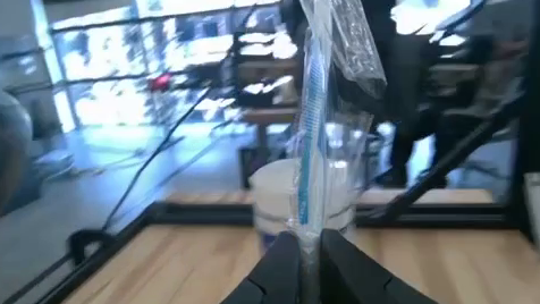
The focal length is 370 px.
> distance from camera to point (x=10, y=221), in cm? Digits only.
309.2
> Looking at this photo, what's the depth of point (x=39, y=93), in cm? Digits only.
458.1
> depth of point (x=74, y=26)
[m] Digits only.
4.656
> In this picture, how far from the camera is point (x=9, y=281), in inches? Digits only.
87.7
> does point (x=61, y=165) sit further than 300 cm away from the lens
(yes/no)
yes
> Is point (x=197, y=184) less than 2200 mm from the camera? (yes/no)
no
